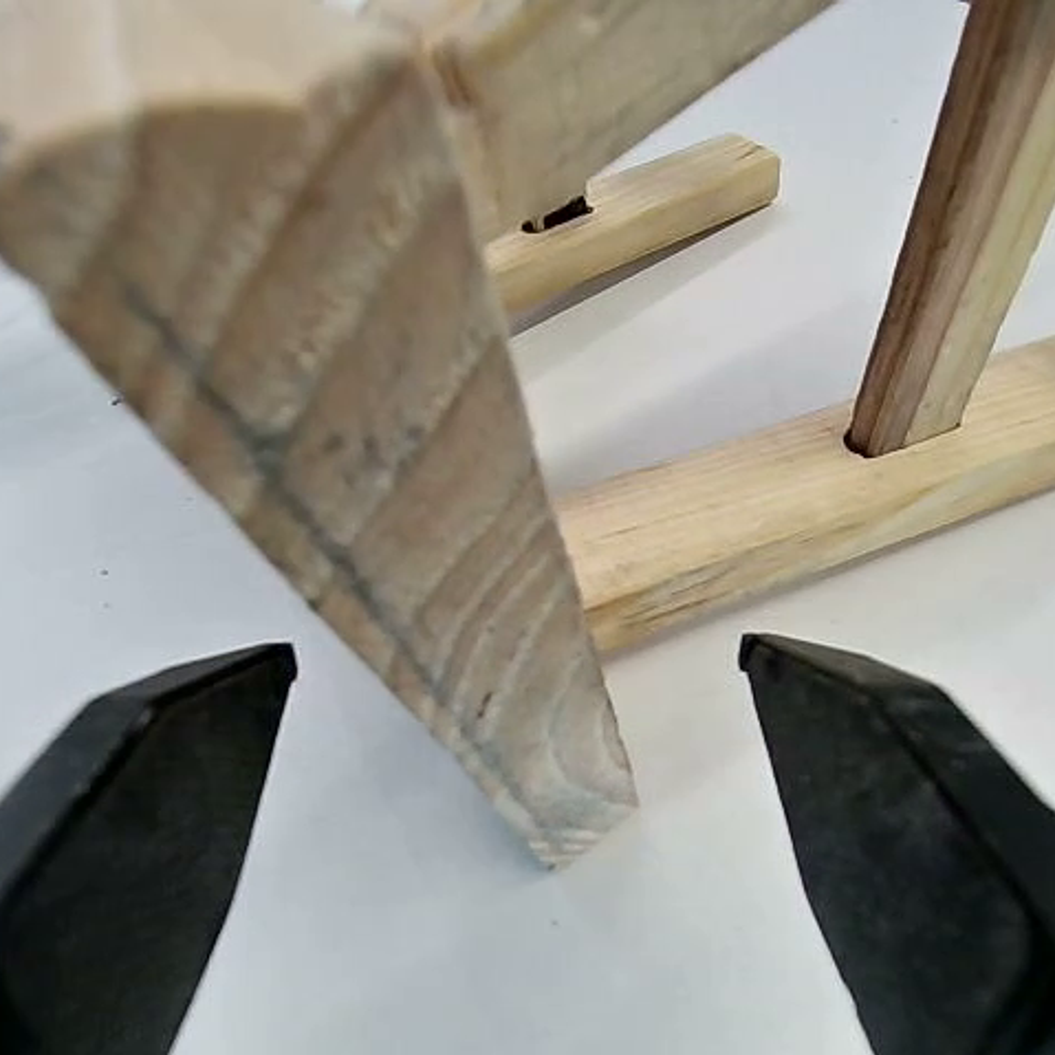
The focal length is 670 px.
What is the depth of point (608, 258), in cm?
27.9
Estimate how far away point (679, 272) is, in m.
0.278
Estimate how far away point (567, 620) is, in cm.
9.3
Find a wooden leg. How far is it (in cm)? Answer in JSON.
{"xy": [223, 188], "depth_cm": 4.5}
